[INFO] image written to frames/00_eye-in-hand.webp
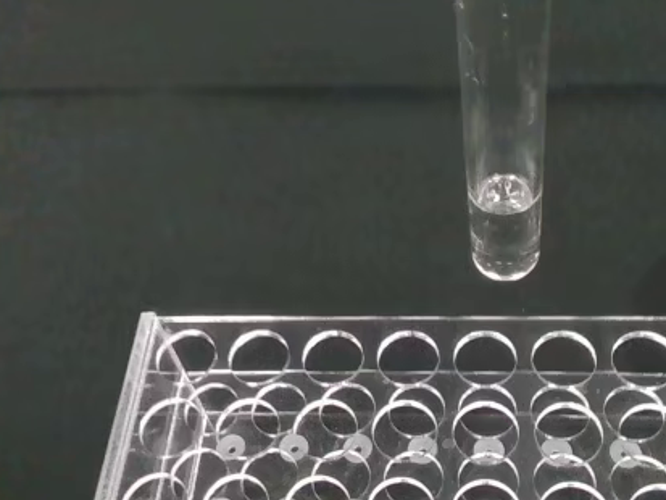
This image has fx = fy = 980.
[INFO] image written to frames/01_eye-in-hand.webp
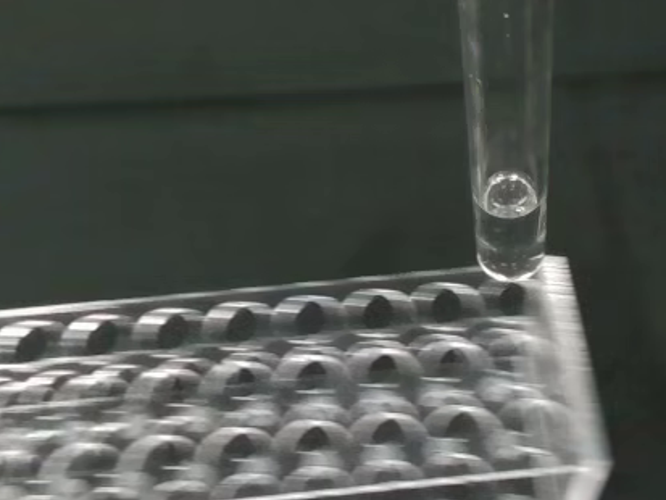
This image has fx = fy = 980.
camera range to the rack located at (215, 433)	15.5 in
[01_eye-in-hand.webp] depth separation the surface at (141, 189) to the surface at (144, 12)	3.3 in
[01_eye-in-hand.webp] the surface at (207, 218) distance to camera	18.5 in
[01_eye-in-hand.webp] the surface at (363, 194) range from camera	18.7 in
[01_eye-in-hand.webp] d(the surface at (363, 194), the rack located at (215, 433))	5.6 in
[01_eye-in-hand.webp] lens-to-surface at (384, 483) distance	14.8 in
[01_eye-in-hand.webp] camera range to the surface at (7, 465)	15.3 in
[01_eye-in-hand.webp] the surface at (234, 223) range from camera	18.4 in
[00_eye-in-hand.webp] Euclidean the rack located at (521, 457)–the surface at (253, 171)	7.4 in
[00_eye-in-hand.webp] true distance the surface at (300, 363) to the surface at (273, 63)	7.9 in
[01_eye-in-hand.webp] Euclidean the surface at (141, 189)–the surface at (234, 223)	2.1 in
